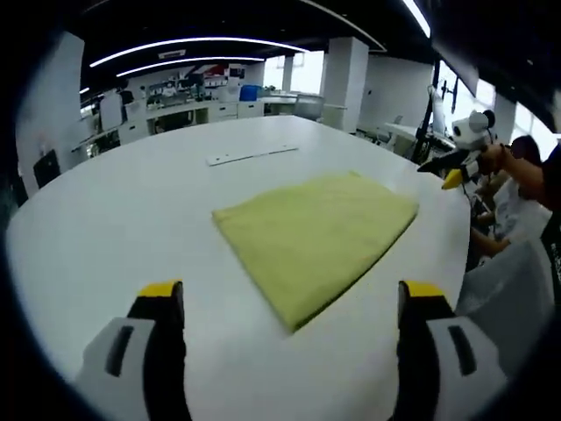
farthest of the surface at <252, 64> and the surface at <387, 311> ... surface at <252, 64>
the surface at <324, 60> observed depth (centimeters) ... 424.8
the surface at <387, 157> z-depth (centimeters) ... 65.6
line length the surface at <324, 60> to the surface at <387, 311> (centimeters) ... 618.4
est. distance the surface at <316, 203> to the surface at <306, 68> (centimeters) ... 642.0
